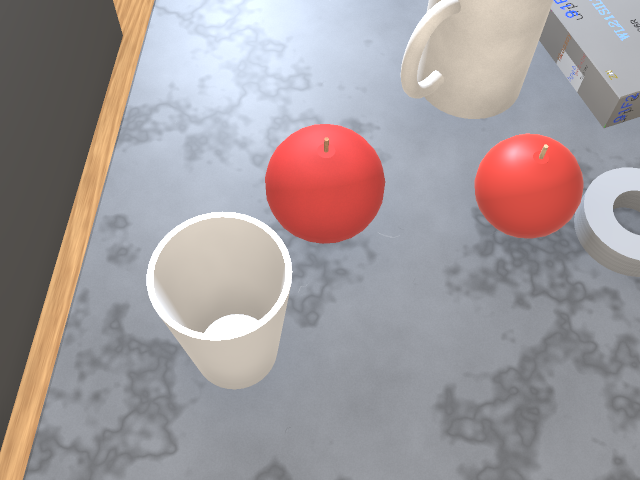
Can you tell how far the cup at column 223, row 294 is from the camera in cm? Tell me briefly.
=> Around 40.5cm.
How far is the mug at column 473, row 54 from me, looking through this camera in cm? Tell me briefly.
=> Maybe 45.2cm.
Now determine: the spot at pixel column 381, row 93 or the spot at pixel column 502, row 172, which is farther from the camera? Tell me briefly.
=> Looks like the spot at pixel column 381, row 93.
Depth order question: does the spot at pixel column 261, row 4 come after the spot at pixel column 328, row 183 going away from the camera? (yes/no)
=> Yes
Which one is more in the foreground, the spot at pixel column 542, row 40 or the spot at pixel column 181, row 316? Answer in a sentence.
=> The spot at pixel column 181, row 316 sits closer.
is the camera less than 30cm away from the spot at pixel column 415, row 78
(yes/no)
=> No
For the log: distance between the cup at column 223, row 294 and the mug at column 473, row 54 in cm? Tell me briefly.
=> Roughly 20.9cm in a straight line.
